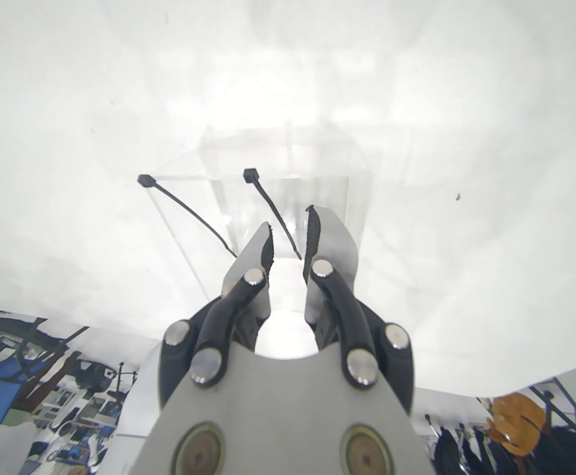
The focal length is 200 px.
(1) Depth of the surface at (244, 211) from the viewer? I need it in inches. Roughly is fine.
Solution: 5
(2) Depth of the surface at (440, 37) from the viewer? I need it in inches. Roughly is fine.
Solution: 3
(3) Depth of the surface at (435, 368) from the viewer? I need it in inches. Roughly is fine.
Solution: 9
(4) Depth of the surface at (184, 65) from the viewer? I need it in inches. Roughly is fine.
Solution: 3
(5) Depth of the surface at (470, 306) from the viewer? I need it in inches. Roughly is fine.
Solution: 6
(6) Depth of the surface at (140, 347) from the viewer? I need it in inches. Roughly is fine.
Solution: 92
